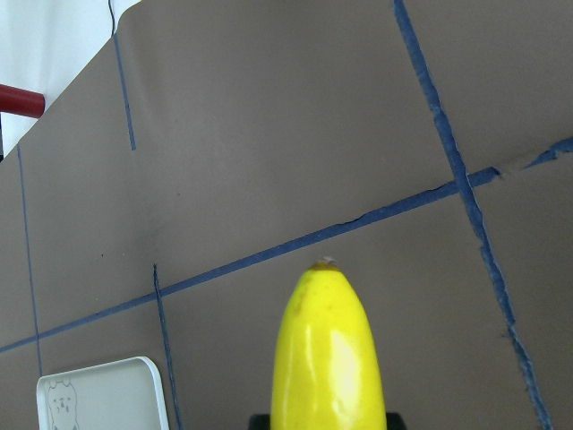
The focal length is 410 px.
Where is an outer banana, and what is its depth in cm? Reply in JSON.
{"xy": [327, 384], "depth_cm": 13.3}
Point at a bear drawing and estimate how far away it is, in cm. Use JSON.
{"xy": [63, 399], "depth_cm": 69.6}
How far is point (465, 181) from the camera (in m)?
0.307
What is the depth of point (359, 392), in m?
0.133
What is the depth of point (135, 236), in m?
0.578
